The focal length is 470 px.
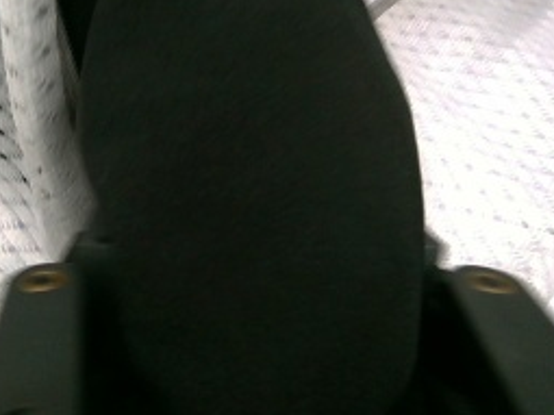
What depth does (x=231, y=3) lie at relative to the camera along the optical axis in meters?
0.07

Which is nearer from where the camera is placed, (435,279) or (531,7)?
(435,279)

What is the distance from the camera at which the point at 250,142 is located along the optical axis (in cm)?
7.4

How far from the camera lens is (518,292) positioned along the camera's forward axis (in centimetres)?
7.7

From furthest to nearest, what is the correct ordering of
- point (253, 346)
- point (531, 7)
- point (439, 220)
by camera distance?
point (531, 7) → point (439, 220) → point (253, 346)

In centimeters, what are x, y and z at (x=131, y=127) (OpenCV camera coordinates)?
(-2.3, -1.3, 7.3)

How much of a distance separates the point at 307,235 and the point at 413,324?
0.02 metres

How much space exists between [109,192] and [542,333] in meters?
0.06

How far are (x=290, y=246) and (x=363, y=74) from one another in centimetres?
3.1

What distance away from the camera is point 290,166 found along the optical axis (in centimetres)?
7.5

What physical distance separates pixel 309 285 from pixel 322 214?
1.1 cm

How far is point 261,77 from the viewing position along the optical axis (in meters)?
0.07

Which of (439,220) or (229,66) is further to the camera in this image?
(439,220)

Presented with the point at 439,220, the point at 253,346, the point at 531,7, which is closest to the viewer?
the point at 253,346

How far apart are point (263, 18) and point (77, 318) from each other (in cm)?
5.4

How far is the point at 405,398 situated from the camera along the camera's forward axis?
71 mm

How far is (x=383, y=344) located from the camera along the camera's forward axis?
72 millimetres

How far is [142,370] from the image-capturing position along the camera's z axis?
0.07 metres

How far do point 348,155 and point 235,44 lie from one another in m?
0.03

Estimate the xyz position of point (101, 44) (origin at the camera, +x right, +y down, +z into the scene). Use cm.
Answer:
(-2.9, -2.7, 7.5)

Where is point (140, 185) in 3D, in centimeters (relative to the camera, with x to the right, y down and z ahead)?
(-2.2, -0.3, 7.2)

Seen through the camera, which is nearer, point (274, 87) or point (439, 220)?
point (274, 87)

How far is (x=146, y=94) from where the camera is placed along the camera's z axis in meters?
0.07
